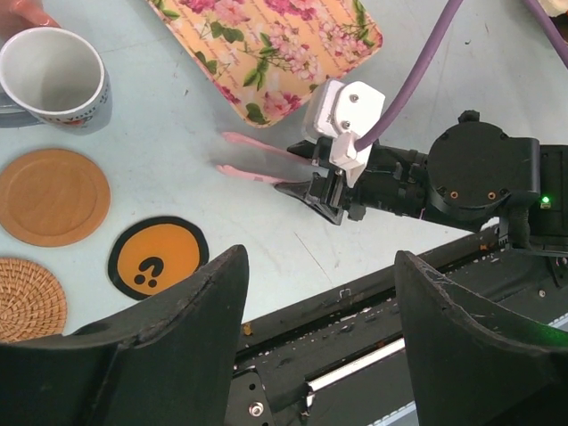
OK, so which way does the orange-and-black coaster at (159, 252) need to be slid to line up with the gripper, left or right in this view?
A: right
B: left
Answer: A
which direction does the orange-and-black coaster at (159, 252) need to be dragged to reach the wooden coaster at (52, 192), right or left?
A: left
B: right
Answer: A
Assuming the gripper does not move, does the floral tray at (269, 45) need to slide leftward to line up with it?
A: No
B: Yes
Answer: A
